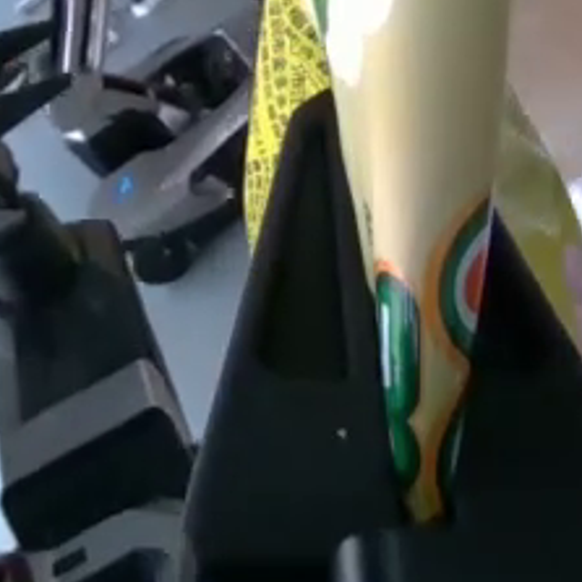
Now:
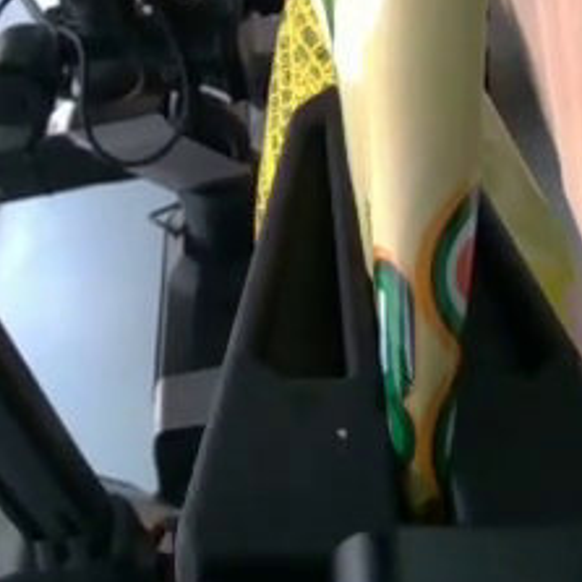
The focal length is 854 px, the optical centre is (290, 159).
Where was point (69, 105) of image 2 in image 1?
out of view
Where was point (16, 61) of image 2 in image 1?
out of view
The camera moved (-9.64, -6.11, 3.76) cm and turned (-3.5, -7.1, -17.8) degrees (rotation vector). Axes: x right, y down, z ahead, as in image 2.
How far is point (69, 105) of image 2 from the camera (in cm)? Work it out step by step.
In image 1: out of view, so can't triangulate
Estimated depth ≈ 67.1 cm
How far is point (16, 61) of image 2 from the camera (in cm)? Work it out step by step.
In image 1: out of view, so can't triangulate
Estimated depth ≈ 64.7 cm
